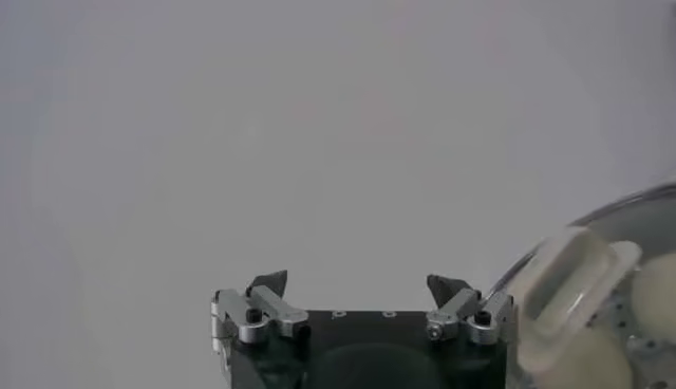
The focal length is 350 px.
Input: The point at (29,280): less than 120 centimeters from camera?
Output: Yes.
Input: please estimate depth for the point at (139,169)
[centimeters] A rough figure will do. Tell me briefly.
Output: The point at (139,169) lies at roughly 55 centimeters from the camera.
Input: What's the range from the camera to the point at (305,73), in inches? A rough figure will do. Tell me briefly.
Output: The point at (305,73) sits 23 inches from the camera.
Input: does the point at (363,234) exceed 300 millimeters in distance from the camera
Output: Yes.
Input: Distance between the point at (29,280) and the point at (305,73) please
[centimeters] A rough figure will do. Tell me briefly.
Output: The point at (305,73) lies at a distance from the point at (29,280) of about 53 centimeters.
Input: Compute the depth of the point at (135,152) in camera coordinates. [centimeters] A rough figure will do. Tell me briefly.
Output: From the viewpoint of this photo, the point at (135,152) is 55 centimeters away.
